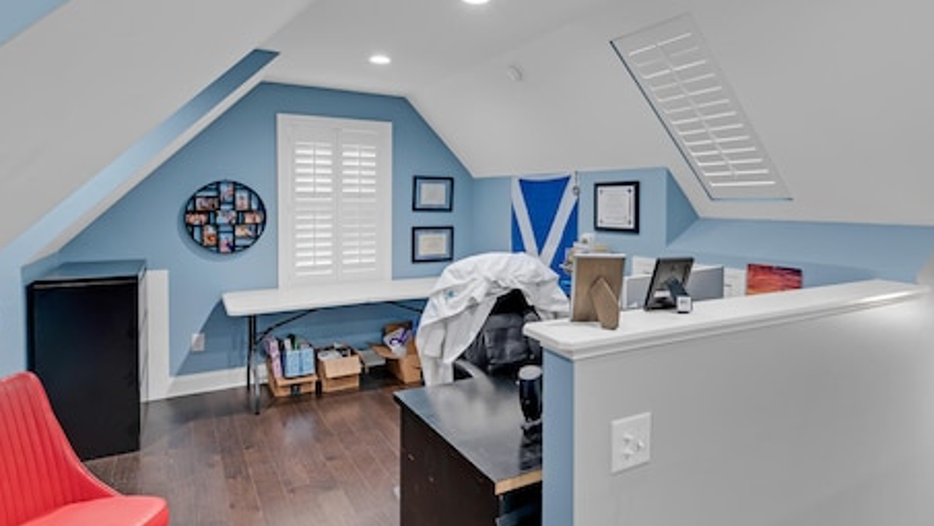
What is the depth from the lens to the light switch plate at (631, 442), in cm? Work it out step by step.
Edges: (631, 415), (631, 468)
Real size across the view ≈ 12.9 cm
Size in pixels = 468 − 415 = 53 px
Focal length ≈ 620 px
Depth = focal length × real size ÷ size in pixels = 620 × 12.9 ÷ 53 = 150.9 cm
